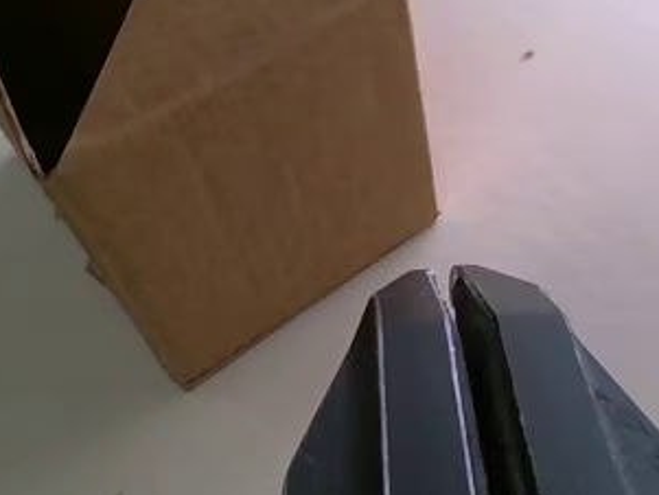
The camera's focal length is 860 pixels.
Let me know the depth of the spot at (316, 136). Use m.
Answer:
0.158
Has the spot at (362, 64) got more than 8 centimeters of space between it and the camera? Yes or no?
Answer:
Yes
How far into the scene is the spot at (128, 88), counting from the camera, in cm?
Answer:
13.8
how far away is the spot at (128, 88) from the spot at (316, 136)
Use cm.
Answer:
3.6
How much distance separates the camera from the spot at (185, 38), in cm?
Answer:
14.0
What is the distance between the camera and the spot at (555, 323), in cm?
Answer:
7.7
